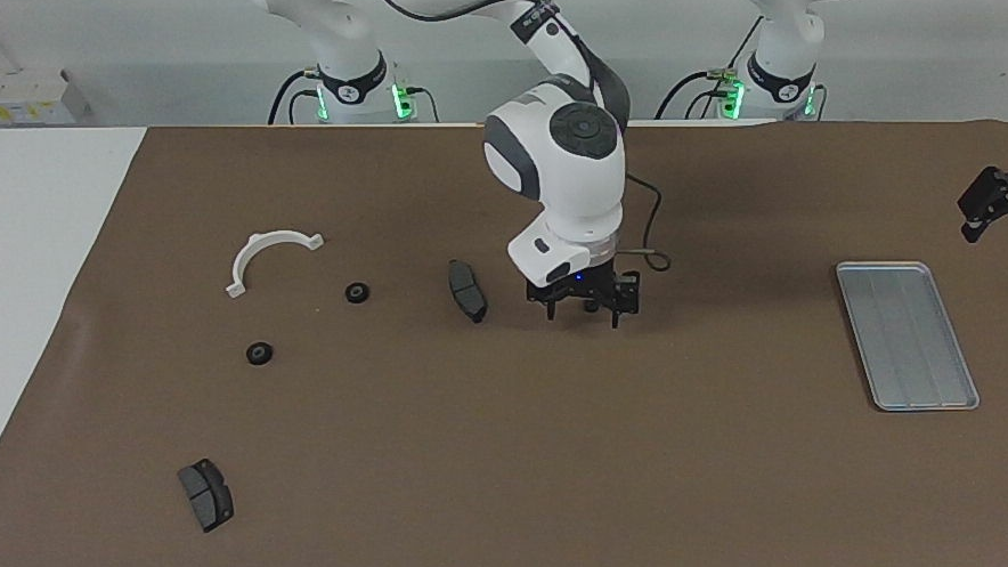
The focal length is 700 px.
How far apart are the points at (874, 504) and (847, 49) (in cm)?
143.9
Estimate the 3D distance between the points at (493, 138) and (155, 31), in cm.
147.0
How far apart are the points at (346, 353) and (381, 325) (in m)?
0.06
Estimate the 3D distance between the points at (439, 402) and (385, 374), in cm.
8.7
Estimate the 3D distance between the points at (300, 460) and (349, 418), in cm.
7.6
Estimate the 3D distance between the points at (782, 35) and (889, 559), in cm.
84.6
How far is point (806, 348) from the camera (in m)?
0.99
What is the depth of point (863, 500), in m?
0.87
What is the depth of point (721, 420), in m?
0.92
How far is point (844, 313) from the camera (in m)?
1.02
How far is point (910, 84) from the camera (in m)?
2.03
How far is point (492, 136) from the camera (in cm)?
75.8
